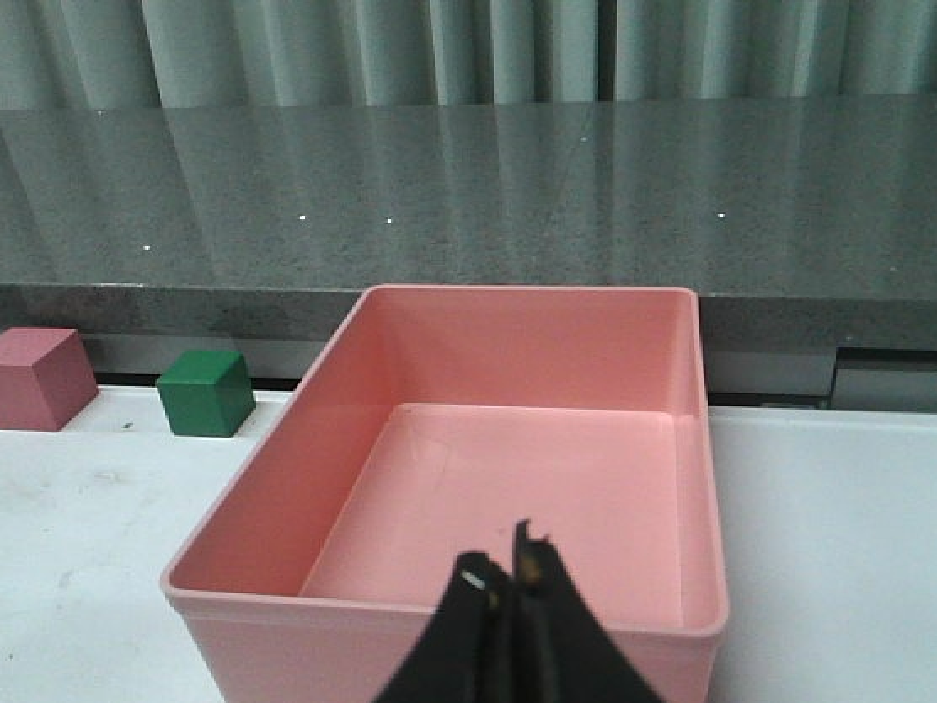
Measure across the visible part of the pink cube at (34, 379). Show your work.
Actual span ≈ 9.5 cm
Endpoints: (10, 328), (57, 429)
Span in pixels = sqrt((57 - 10)^2 + (429 - 328)^2) = 111 px
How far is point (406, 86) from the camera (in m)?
1.22
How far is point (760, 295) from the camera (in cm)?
59.1
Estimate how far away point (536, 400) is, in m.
0.64
